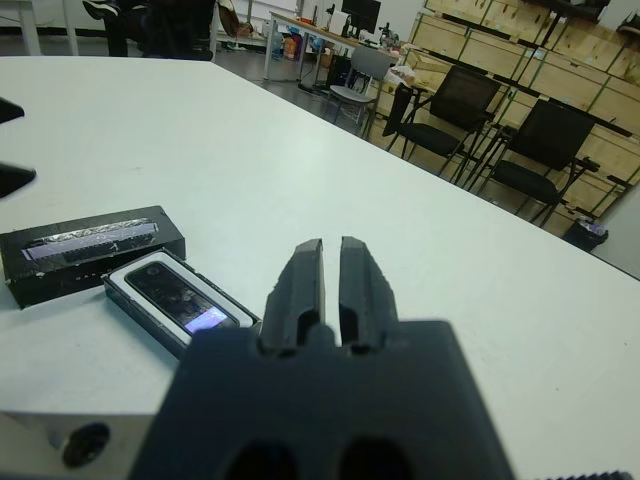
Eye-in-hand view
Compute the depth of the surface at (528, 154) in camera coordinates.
Approx. 2.25 m
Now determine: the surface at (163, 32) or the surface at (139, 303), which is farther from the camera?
The surface at (163, 32)
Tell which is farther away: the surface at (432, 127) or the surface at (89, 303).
The surface at (432, 127)
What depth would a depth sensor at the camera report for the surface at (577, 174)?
Approx. 2.17 m
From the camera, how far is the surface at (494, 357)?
Approx. 0.28 m
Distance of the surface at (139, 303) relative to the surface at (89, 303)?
Approx. 0.05 m
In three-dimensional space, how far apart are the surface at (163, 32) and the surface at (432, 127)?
Approx. 2.11 m
